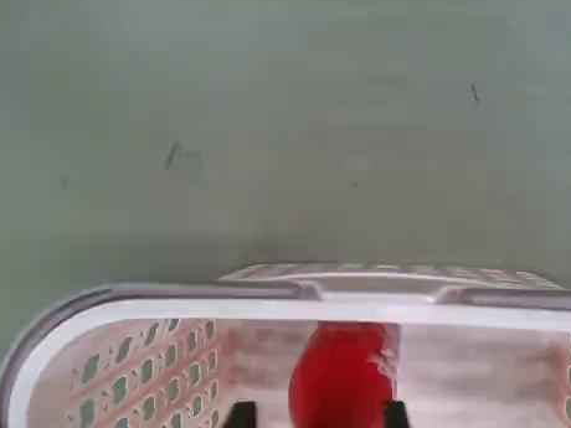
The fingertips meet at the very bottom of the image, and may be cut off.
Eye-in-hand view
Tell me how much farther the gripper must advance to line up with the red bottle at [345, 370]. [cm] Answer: Roughly 1.3 cm ahead of the tips.
